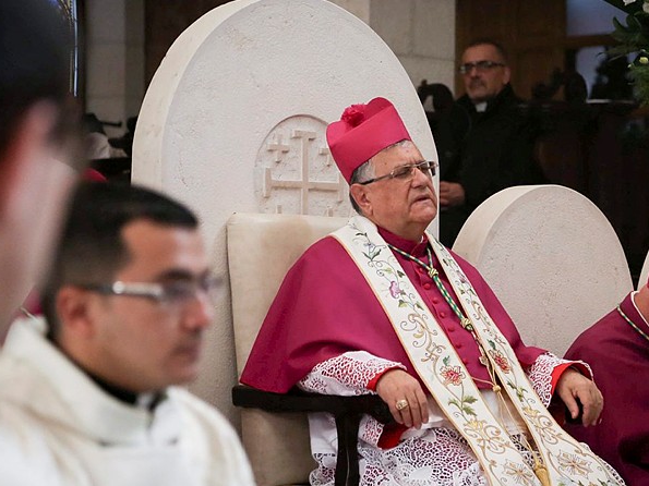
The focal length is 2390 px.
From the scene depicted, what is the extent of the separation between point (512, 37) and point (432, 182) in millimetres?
11520

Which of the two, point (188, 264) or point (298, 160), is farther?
point (298, 160)

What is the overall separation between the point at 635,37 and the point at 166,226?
973 centimetres

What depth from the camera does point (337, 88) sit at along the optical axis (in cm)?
888

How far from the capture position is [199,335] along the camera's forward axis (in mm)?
1945

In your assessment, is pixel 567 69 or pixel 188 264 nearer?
pixel 188 264

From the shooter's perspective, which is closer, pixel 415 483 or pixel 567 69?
pixel 415 483

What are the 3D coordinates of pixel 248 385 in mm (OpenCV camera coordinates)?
(-242, 452, 7605)

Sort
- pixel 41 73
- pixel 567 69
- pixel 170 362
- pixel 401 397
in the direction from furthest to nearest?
1. pixel 567 69
2. pixel 401 397
3. pixel 170 362
4. pixel 41 73

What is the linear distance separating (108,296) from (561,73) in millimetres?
16977

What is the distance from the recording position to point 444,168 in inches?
556

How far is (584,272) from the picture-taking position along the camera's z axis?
10.7 metres

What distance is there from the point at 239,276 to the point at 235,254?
3.1 inches

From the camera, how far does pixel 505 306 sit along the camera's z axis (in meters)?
9.88

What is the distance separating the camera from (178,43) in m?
7.95

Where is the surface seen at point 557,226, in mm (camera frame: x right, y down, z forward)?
(1016, -74, 10410)

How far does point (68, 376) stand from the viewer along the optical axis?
1.87 meters

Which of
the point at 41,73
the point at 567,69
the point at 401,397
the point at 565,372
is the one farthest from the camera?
the point at 567,69

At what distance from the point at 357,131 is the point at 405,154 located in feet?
0.72

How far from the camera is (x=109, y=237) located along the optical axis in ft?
6.24

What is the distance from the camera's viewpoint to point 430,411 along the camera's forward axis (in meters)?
7.40

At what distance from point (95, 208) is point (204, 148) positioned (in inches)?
233

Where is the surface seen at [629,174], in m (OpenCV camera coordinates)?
(2.37, -0.53, 18.54)
